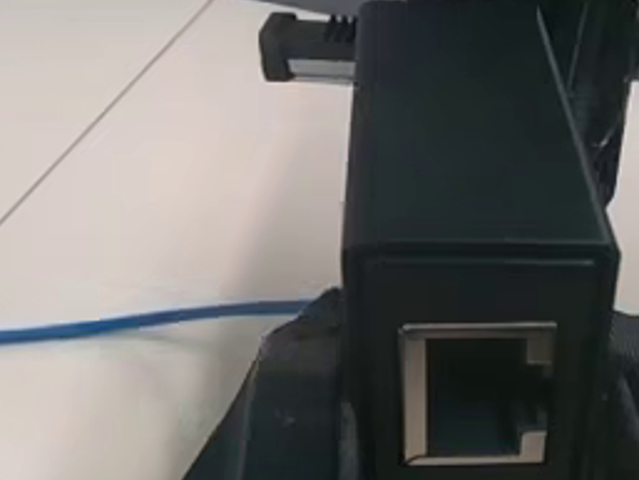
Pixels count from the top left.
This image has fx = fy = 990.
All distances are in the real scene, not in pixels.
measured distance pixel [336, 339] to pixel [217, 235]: 0.352 meters
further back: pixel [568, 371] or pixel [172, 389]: Pixel [172, 389]
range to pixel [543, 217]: 0.072 meters
